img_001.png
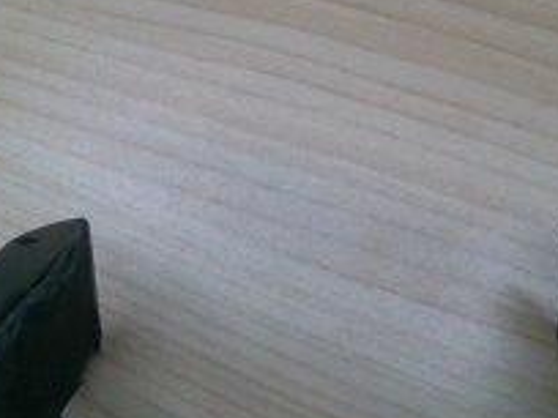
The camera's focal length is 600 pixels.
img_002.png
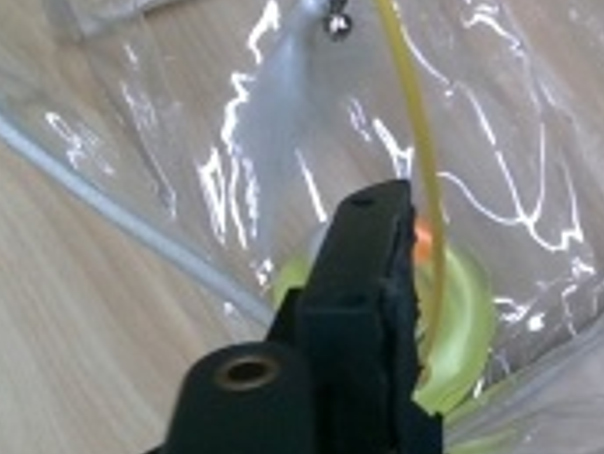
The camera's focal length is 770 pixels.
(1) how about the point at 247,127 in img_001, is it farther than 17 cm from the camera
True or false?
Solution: false
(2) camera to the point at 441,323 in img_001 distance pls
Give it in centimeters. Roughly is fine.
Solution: 10
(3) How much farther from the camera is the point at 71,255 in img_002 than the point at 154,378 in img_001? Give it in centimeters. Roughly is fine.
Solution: 24
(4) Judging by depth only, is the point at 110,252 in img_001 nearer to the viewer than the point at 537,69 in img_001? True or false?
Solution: true
